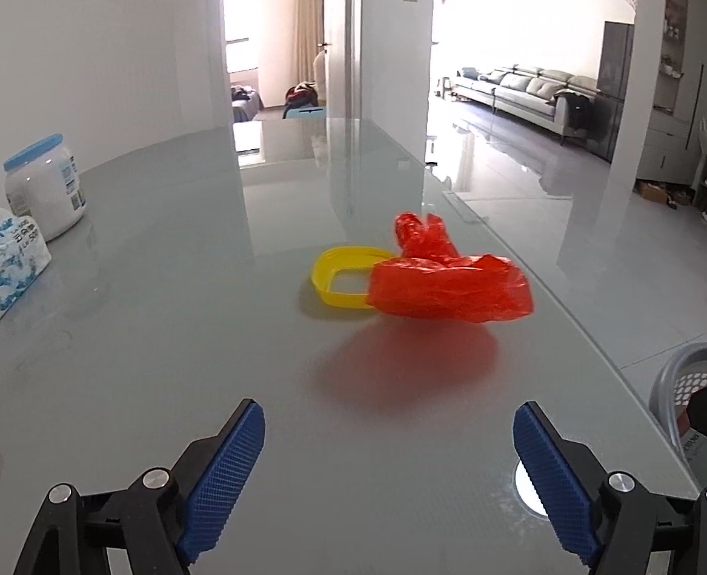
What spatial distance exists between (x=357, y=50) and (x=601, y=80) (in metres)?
3.195

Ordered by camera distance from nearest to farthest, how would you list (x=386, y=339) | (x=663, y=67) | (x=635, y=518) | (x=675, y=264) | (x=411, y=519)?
(x=635, y=518) < (x=411, y=519) < (x=386, y=339) < (x=675, y=264) < (x=663, y=67)

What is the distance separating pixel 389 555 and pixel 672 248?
2.722 meters

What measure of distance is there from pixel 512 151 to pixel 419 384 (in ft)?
11.998

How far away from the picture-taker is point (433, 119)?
429.4cm

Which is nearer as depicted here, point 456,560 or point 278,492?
point 456,560

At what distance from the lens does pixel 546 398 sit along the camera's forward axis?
0.218 metres

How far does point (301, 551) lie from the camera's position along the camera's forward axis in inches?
5.95

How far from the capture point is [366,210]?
1.474 feet

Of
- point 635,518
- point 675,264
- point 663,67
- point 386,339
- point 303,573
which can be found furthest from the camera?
point 663,67

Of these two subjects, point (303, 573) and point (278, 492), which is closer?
point (303, 573)

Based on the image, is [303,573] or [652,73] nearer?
[303,573]

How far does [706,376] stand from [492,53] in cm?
654.7

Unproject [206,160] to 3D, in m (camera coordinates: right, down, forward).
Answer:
(-0.303, -0.259, 0.689)

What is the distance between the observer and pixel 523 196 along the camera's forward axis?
2347mm

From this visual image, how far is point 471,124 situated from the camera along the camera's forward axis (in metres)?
4.140

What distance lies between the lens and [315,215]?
0.445 meters

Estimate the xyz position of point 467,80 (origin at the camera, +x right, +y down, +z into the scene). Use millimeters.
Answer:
(1846, -3554, 5428)

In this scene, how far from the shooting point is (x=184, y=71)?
1627mm

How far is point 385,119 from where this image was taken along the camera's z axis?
208.8cm

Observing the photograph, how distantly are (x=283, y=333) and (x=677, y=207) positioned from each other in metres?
3.790

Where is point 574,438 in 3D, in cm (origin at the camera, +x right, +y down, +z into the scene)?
(13.8, 9.5, 19.0)

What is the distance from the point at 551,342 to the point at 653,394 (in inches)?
4.51
